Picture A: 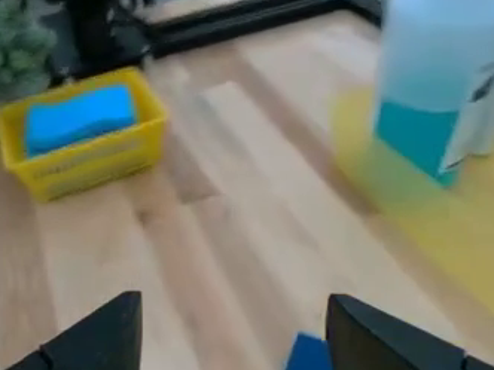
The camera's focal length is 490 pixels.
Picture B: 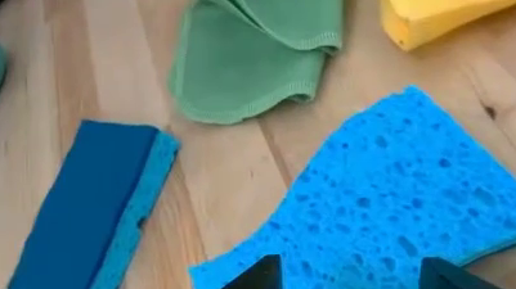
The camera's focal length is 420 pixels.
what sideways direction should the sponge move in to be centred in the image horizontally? Left
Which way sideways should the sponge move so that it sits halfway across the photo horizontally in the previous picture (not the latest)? Right
